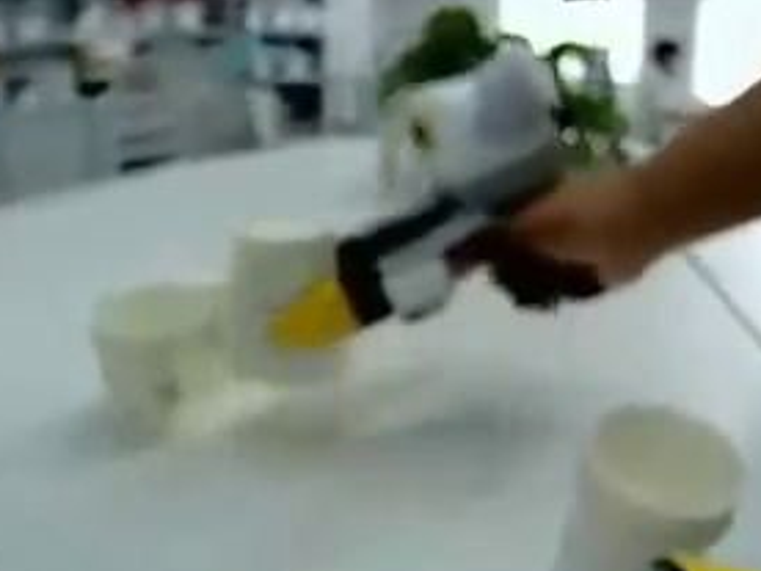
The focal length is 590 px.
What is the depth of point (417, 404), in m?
0.402
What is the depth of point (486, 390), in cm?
41.5
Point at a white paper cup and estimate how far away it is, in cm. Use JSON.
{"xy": [155, 332], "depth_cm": 36.0}
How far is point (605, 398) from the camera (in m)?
0.396
